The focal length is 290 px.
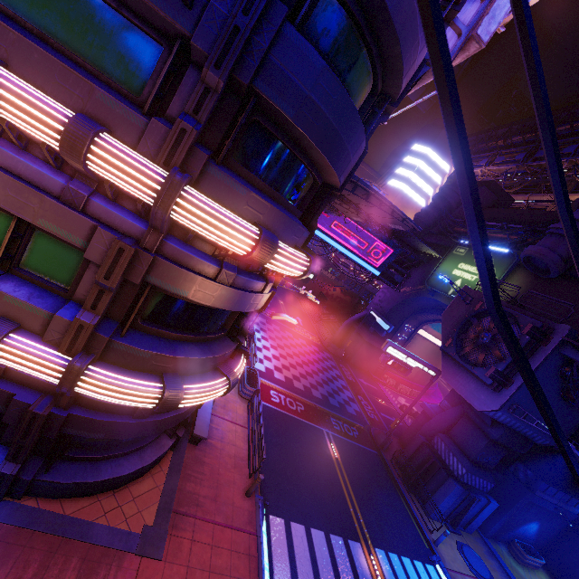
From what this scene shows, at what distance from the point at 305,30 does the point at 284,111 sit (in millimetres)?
1980

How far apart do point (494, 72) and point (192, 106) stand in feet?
293

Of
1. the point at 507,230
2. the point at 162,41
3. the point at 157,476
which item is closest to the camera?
the point at 162,41

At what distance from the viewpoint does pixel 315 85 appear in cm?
614

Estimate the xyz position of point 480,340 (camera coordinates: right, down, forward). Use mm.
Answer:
(11236, 3002, 17000)

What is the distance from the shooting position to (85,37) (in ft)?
18.8

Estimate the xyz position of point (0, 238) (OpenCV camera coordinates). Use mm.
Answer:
(-6533, -1155, 6543)

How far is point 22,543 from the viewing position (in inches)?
278

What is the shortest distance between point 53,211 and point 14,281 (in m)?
2.09

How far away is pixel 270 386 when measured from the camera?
20.6m

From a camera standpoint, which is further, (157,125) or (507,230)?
(507,230)

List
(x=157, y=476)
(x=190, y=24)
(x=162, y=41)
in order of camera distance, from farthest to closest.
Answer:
(x=157, y=476) → (x=162, y=41) → (x=190, y=24)

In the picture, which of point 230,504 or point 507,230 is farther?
point 507,230

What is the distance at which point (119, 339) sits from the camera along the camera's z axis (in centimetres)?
701

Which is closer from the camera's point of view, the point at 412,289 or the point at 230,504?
the point at 230,504

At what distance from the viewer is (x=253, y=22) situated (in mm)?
5227

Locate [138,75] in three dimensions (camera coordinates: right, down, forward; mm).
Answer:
(-3134, -4452, 6023)

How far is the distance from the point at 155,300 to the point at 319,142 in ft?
18.8

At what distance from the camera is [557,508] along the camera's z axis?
749 inches

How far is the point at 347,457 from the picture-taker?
18.5 metres

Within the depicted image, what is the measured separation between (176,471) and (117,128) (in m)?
11.3

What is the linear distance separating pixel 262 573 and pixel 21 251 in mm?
11852

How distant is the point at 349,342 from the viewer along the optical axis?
35875mm
